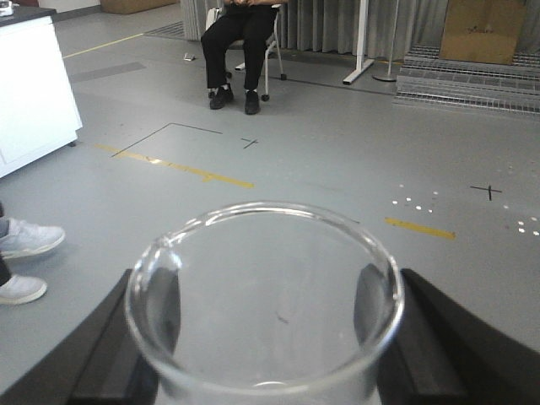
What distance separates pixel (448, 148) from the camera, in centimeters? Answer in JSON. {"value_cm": 237.2}
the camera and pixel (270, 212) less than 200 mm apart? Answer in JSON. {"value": true}
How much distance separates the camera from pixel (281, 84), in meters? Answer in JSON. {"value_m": 3.404}
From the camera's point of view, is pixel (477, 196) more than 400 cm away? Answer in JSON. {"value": false}
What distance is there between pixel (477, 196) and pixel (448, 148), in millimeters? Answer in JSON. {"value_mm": 486}
